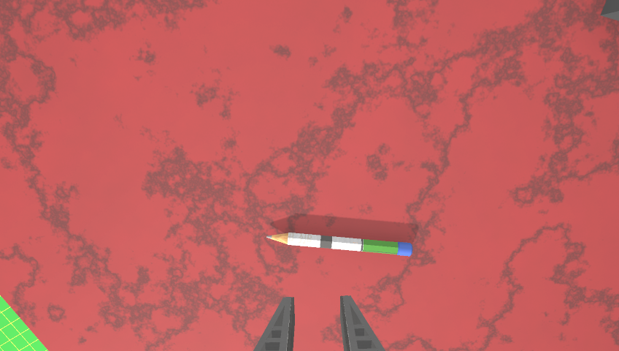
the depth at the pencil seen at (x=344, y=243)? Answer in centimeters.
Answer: About 27.3 cm.
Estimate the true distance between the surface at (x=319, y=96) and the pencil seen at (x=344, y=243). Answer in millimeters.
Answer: I'd say 102 mm.
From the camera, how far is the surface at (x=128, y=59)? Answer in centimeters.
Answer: I'd estimate 25.5 cm.
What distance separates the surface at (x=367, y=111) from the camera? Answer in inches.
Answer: It's 10.2 in away.
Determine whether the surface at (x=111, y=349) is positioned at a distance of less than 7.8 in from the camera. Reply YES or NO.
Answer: NO.
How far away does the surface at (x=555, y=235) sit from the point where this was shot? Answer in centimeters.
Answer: Maybe 27.7 cm.
